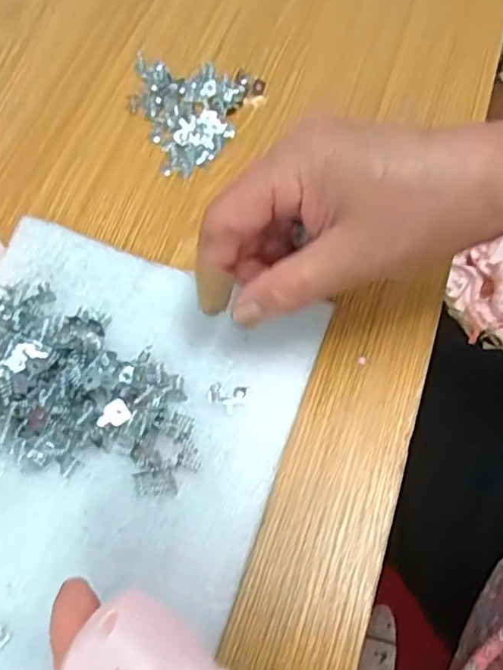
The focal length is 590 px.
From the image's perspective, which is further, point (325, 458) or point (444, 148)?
point (325, 458)

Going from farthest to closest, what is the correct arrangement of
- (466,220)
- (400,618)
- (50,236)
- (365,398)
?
(400,618) > (50,236) > (365,398) > (466,220)

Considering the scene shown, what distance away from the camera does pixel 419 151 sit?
25.0cm

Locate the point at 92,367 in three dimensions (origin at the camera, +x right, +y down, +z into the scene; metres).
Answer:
(-0.079, 0.017, 0.292)

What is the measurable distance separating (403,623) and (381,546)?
381 millimetres

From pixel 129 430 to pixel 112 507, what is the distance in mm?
38

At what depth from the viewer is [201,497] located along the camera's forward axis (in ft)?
0.882

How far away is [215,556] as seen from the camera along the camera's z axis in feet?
0.844

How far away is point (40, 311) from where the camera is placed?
0.312m

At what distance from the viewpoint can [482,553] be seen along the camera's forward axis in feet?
1.495

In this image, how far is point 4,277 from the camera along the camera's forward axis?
0.333 meters

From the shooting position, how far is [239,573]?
255 millimetres

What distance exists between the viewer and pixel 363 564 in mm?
263

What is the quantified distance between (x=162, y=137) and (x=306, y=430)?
21.8 cm

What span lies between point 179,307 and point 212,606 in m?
0.156

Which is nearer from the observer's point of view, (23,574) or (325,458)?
(23,574)

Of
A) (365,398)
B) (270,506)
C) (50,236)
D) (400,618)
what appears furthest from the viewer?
(400,618)

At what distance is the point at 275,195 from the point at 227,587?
17.0 centimetres

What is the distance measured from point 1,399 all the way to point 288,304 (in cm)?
14.5

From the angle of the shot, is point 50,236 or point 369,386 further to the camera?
point 50,236

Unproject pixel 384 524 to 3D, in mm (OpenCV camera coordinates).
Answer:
(63, 89, 272)

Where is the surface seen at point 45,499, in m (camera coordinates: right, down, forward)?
(-0.098, 0.078, 0.268)

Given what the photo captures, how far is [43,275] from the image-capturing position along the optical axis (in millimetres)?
334
